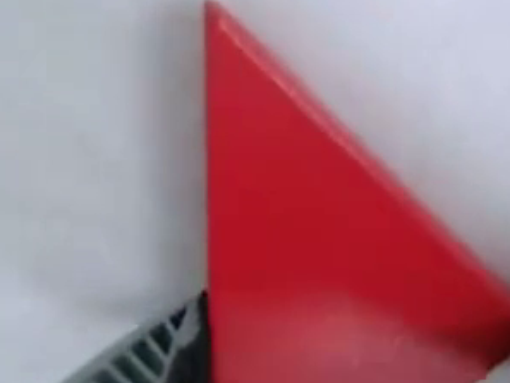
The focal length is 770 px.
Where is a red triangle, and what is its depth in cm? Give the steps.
Position in the image: (356, 320)
Edge pixels: (210, 289), (497, 280)
Apparent size = sqrt((497 - 210)^2 + (289 - 280)^2) = 287 px
Physical size ≈ 4.2 cm
Distance = focal length * physical size / apparent size = 770 * 4.2 / 287 = 11.3 cm
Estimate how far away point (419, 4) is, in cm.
10.2
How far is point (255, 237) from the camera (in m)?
0.110
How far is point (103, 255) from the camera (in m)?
0.118
